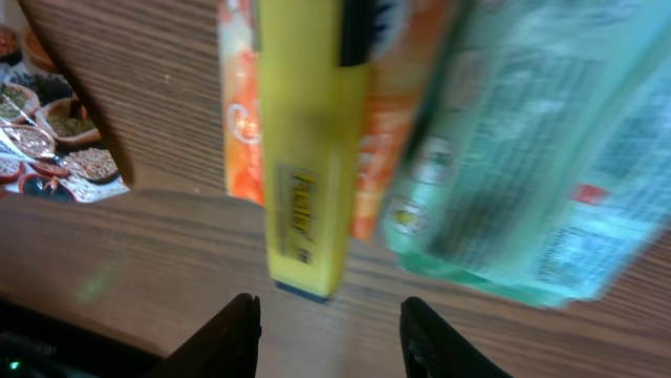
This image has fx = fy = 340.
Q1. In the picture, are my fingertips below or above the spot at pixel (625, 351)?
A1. above

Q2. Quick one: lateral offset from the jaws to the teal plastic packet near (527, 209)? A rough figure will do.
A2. right by 0.05 m

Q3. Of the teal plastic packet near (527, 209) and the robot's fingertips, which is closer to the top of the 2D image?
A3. the teal plastic packet near (527, 209)

